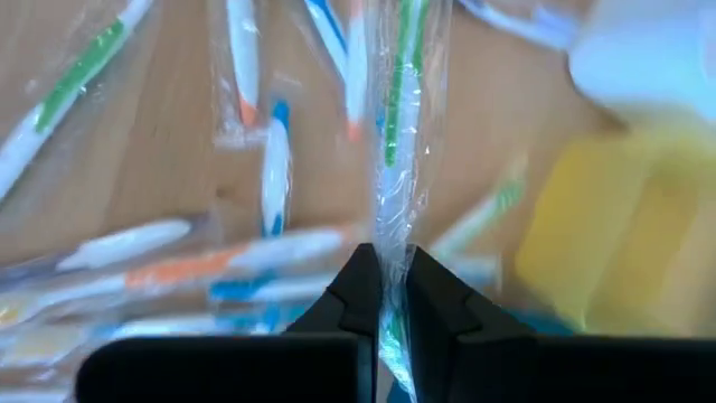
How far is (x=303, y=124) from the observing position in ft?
0.65

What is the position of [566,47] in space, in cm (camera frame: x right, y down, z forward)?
(13.6, -9.9, 23.5)

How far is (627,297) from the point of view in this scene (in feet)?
1.01

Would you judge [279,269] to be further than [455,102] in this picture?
No

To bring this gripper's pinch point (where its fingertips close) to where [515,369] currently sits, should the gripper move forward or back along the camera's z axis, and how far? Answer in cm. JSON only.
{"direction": "back", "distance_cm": 6.6}

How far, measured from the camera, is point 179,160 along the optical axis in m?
0.18

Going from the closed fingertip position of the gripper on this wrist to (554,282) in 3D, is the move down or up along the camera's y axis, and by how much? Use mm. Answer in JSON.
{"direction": "down", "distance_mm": 34}

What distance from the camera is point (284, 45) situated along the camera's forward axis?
0.19m

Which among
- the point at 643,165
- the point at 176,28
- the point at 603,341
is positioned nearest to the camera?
the point at 603,341

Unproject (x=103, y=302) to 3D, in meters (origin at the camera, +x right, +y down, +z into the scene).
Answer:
(-0.125, 0.051, 0.178)

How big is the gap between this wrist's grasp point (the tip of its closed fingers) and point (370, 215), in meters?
0.11

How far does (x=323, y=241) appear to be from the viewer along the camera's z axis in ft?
0.67

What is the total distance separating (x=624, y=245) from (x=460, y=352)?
31.1cm

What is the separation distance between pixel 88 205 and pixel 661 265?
0.42m

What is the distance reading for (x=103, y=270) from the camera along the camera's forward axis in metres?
0.18

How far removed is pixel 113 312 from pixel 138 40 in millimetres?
133

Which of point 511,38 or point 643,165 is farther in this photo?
point 511,38

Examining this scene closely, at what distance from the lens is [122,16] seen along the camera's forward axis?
16.4 centimetres

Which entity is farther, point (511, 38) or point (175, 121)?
point (511, 38)

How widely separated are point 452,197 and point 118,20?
20.2 cm

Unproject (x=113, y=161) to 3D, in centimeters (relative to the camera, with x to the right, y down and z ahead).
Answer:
(-11.8, -1.8, 17.6)

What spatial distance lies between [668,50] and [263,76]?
20.5 cm

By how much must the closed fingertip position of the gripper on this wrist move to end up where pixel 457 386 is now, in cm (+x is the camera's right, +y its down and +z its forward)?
(0.6, 1.3, -4.8)

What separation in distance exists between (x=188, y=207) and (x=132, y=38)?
84 mm

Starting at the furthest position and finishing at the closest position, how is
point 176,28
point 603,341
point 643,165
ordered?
1. point 643,165
2. point 176,28
3. point 603,341

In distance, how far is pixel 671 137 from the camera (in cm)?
20.0

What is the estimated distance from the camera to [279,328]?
205mm
